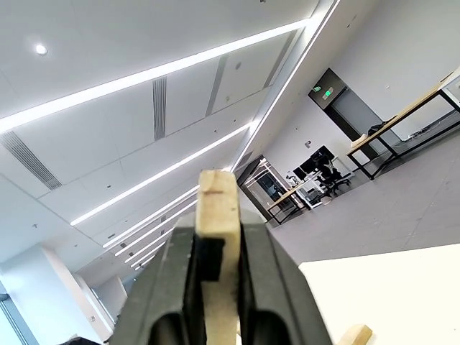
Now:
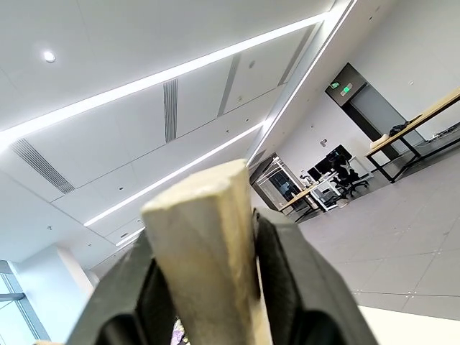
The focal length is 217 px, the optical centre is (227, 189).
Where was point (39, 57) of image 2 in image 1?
[31, 50]
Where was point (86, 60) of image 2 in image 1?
[77, 54]
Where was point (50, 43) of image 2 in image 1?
[43, 37]
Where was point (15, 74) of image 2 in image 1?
[7, 65]
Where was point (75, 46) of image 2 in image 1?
[67, 40]
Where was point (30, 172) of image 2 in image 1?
[17, 167]
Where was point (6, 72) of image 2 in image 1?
out of view
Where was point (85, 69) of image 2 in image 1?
[76, 63]
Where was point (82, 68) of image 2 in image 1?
[73, 62]
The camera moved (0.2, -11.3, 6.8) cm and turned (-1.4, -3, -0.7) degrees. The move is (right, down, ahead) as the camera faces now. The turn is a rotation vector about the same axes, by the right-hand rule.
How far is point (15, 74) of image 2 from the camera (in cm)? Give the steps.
In image 1: (7, 65)
Lens distortion: too large to triangulate
Depth ≈ 121.3 cm
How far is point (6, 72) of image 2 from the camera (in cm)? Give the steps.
In image 1: out of view, so can't triangulate
Depth ≈ 117.2 cm
